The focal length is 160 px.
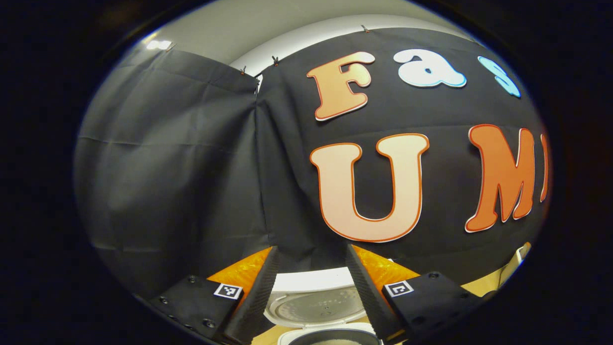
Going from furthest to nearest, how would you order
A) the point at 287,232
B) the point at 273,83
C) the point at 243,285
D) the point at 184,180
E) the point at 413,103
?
the point at 273,83
the point at 287,232
the point at 184,180
the point at 413,103
the point at 243,285

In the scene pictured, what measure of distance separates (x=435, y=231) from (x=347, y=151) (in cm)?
33.5

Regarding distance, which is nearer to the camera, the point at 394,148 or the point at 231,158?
the point at 394,148

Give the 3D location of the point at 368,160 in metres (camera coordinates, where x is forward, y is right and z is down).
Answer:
(0.377, 0.154, -0.034)

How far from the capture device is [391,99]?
34.4 centimetres

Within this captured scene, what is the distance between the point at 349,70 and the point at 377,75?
11.3 centimetres

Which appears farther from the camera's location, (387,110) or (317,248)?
(317,248)

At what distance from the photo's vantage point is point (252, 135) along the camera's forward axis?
0.682m

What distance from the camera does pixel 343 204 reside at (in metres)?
0.419

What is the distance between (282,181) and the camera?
1.999 feet

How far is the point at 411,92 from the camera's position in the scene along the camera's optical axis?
1.016ft

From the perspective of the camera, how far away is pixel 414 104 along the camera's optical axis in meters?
0.304

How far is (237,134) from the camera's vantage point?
0.617 metres

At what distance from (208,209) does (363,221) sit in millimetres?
485

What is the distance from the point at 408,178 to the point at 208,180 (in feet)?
1.947

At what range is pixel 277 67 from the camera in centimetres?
69.6

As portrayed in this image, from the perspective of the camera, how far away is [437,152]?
0.878ft

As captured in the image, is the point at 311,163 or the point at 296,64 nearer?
the point at 311,163

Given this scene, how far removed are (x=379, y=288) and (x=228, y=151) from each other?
0.635 meters

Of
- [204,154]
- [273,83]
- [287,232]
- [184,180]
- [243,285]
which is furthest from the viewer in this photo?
[273,83]

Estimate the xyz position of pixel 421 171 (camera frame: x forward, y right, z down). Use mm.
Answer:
(290, 257, -6)

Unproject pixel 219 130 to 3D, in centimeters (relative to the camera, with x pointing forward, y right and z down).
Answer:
(54.1, -34.1, -18.8)

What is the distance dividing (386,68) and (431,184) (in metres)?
0.427
